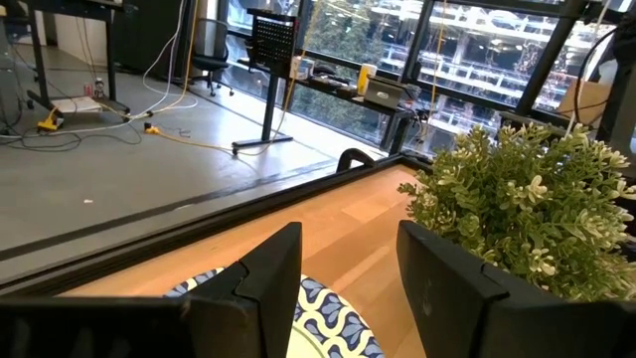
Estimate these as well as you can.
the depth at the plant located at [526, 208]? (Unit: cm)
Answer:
Close to 23.5 cm.
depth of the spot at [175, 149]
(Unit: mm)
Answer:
I'd estimate 2482 mm.
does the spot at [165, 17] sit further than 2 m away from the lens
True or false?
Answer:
true
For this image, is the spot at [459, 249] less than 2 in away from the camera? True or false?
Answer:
false
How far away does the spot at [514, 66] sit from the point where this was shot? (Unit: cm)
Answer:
Roughly 269.8 cm from the viewpoint.
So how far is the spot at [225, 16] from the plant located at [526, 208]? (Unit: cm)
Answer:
It comes to 445.9 cm.
